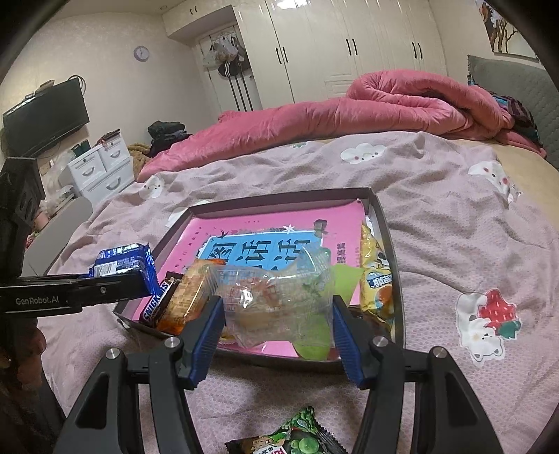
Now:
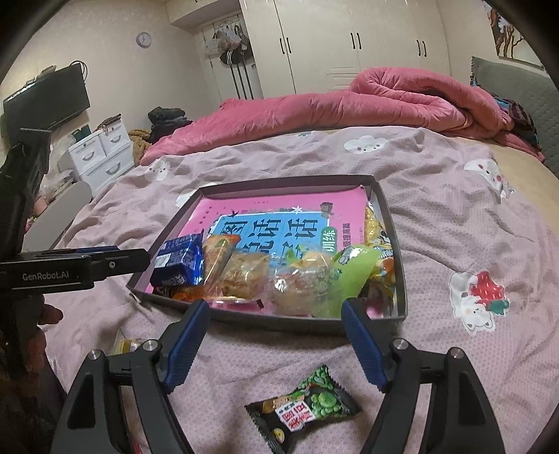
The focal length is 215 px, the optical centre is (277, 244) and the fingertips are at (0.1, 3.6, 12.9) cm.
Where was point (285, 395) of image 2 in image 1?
[266, 436]
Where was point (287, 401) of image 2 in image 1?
[266, 444]
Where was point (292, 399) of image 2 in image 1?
[272, 442]
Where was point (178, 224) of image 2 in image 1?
[167, 246]
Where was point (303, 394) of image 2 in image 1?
[284, 438]
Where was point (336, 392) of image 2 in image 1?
[321, 437]
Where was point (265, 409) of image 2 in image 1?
[244, 449]
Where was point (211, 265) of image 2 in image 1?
[194, 293]
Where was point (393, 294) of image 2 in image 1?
[391, 327]
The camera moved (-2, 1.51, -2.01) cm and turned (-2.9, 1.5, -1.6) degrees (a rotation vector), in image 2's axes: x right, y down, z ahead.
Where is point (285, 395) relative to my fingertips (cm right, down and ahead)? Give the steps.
In image 1: (266, 436)
Lens distortion: too large to triangulate
Depth ≈ 13.3 cm
Right of the camera ≈ 0.6 cm
Down from the camera ≈ 11.4 cm
Offset = (right, down, depth) - fingertips = (0.6, 11.4, 13.3) - (0.1, 3.6, 12.9) = (0.5, 7.8, 0.4) cm
If I closed now, would that point be between the fingertips? no
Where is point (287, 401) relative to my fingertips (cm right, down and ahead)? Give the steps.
In image 1: (266, 444)
Lens distortion: too large to triangulate
Depth ≈ 12.2 cm
Right of the camera ≈ 0.7 cm
Down from the camera ≈ 11.1 cm
Offset = (right, down, depth) - fingertips = (0.7, 11.1, 12.2) - (0.1, 3.6, 12.9) = (0.6, 7.5, -0.7) cm
If I closed now, would that point be between the fingertips? no
